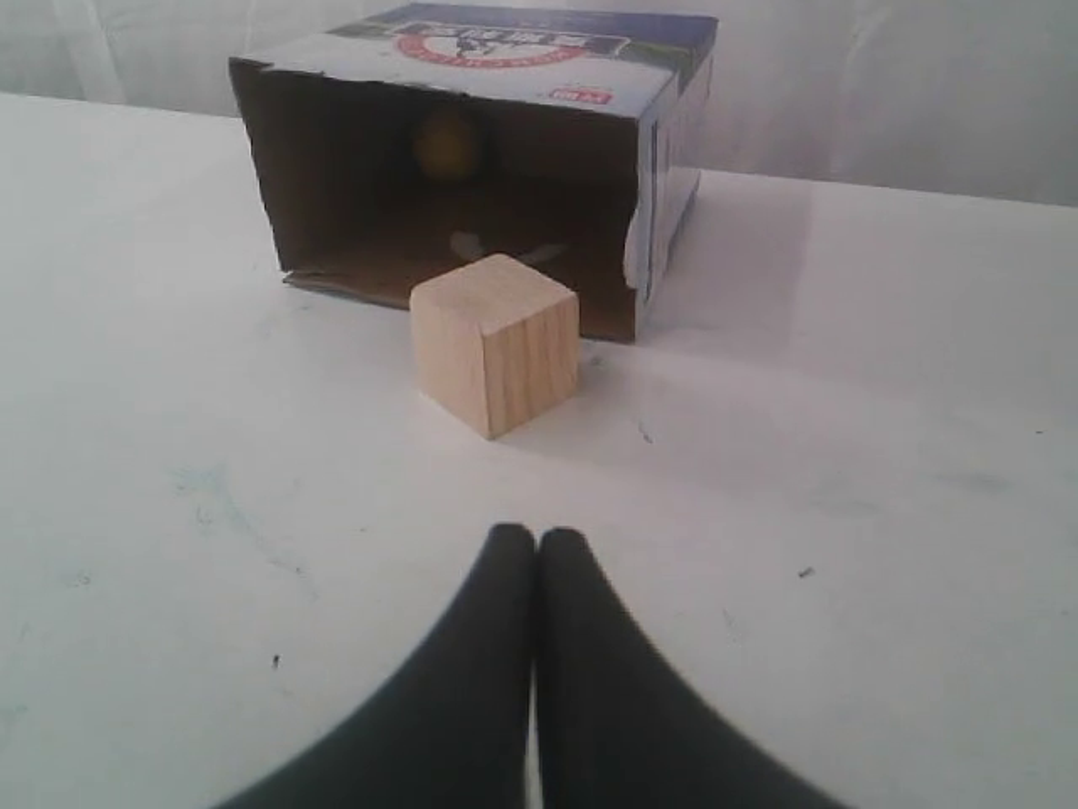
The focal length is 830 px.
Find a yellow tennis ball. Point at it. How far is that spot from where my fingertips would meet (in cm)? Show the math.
Where the fingertips would meet: at (532, 590), depth ≈ 12.0 cm
Yellow tennis ball: at (447, 144), depth ≈ 64.3 cm
Ahead = object depth − fingertip depth = 64.3 − 12.0 = 52.3 cm
Right of the fingertips ≈ -6.9 cm
Down from the fingertips ≈ -20.7 cm
Total distance = √(ahead² + right² + down²) = √(52.3² + (-6.9)² + (-20.7)²) = 56.7 cm
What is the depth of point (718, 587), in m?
0.327
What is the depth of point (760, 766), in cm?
6.6
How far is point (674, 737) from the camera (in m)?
0.069
